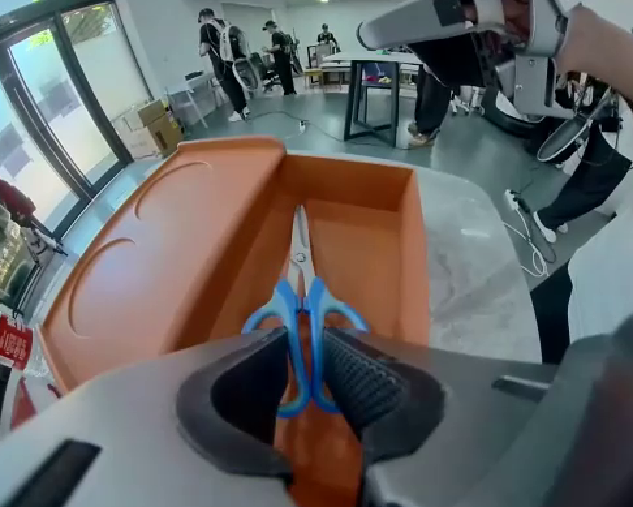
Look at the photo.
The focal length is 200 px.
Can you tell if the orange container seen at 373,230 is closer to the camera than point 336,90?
Yep.
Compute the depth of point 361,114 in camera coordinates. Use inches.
76.2
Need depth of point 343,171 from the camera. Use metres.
0.166
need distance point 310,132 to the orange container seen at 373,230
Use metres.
2.079
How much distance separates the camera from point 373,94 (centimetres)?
250.9
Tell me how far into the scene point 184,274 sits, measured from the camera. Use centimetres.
10.1
